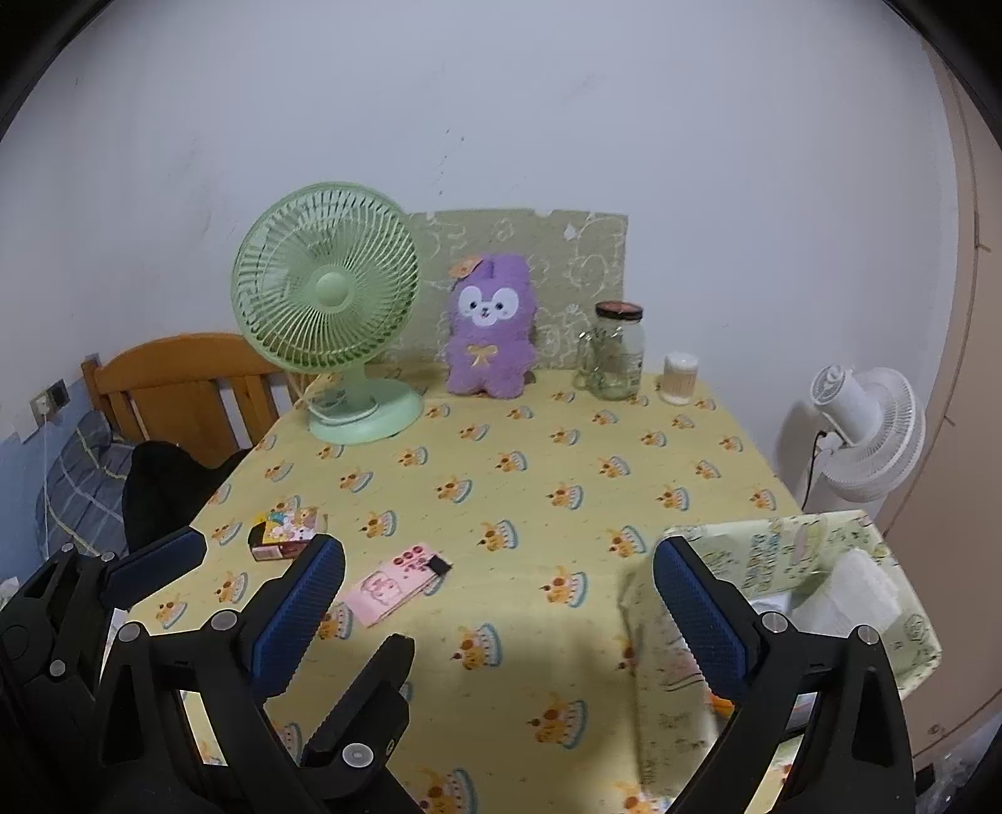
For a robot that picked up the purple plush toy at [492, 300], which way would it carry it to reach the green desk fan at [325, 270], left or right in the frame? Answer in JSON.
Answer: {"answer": "left"}
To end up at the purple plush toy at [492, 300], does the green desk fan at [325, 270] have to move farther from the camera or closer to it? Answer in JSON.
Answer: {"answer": "farther"}
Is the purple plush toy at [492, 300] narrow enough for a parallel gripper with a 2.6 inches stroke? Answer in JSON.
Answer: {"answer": false}
